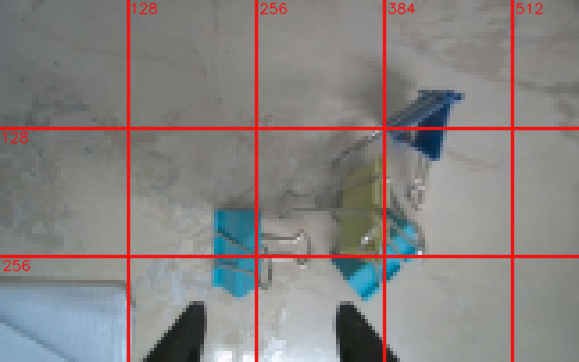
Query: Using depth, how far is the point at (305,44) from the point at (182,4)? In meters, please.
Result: That's roughly 0.101 m.
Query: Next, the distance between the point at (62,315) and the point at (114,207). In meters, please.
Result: Just about 0.083 m.
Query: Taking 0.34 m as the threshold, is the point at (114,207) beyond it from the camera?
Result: No.
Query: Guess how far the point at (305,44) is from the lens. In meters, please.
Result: 0.172 m.
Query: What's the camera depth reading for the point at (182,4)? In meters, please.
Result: Approximately 0.174 m.
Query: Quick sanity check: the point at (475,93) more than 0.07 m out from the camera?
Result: Yes.
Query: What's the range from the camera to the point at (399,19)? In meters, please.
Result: 0.173 m or so.
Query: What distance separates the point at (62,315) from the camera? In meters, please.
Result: Roughly 0.158 m.
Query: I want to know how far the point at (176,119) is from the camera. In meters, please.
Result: The camera is 0.169 m from the point at (176,119).
